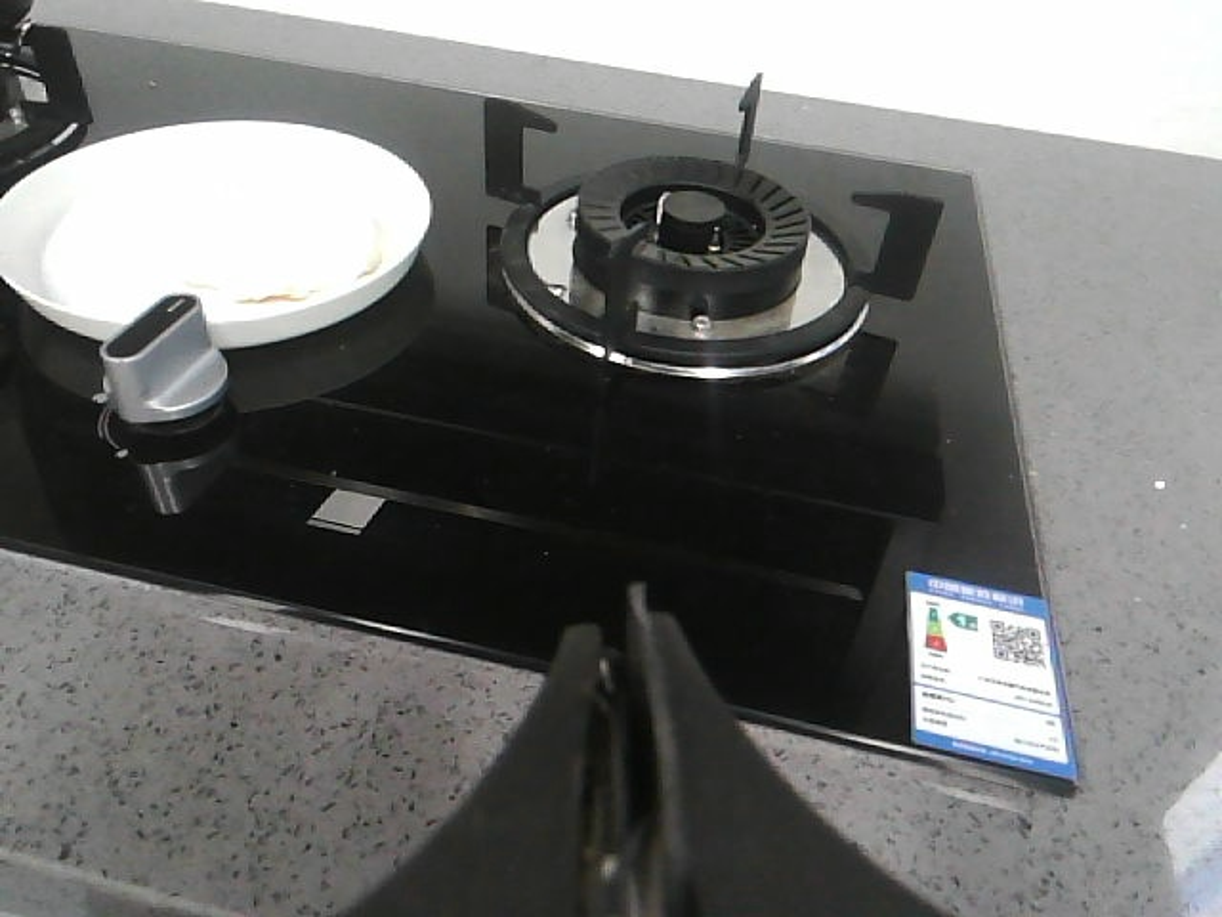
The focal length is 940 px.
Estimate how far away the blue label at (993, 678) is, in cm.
29.7
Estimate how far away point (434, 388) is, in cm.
37.3
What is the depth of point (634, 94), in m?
0.644
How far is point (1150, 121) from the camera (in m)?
0.645
